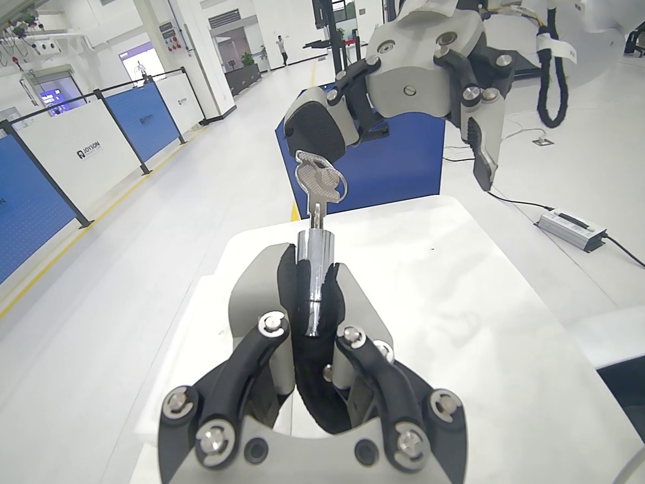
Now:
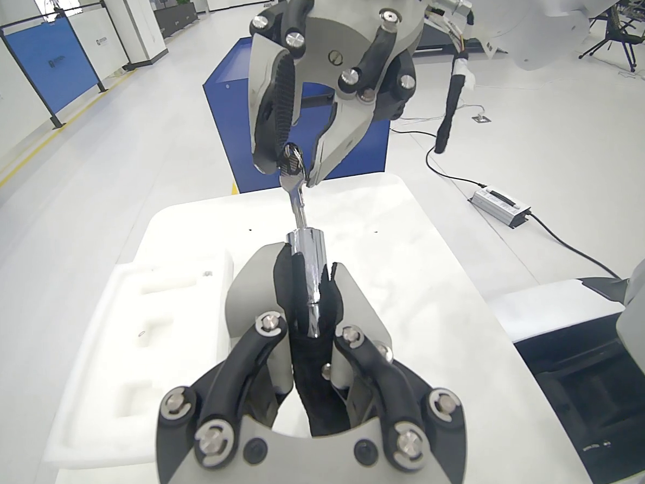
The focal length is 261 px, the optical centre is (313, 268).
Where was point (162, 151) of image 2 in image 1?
[231, 191]
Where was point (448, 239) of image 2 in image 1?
[513, 265]
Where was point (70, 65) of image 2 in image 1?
[157, 122]
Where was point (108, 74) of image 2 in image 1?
[187, 129]
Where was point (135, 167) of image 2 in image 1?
[208, 205]
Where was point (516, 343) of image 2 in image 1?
[598, 370]
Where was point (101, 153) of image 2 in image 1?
[180, 194]
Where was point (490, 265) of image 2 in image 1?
[564, 292]
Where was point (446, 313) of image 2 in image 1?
[512, 326]
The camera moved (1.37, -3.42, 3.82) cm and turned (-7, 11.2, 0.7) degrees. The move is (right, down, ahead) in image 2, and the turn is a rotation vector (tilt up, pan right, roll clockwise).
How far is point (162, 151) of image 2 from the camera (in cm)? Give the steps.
Same point in image 1: (231, 191)
Lens distortion: small
With the camera's turn undone = (231, 191) rotated by (7, -11.2, -0.7) degrees = (163, 147)
Parallax in y = 147 - 151 = -4 px, too small to triangulate
Depth by eye ~ 219.8 cm
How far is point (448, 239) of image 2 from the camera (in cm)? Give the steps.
Same point in image 1: (513, 265)
Lens distortion: too large to triangulate
Depth by eye ~ 127.2 cm
